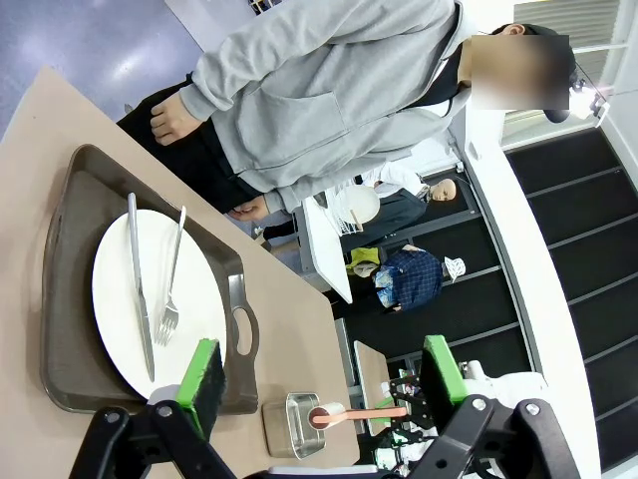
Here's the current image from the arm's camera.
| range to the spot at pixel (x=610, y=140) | 11 feet. |
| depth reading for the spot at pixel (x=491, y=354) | 12 feet. |
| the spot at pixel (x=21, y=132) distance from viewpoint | 1 foot. |
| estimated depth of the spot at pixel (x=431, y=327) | 13 feet. |
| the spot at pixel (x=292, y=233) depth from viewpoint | 11 feet. |
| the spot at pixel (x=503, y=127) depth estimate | 12 feet. |
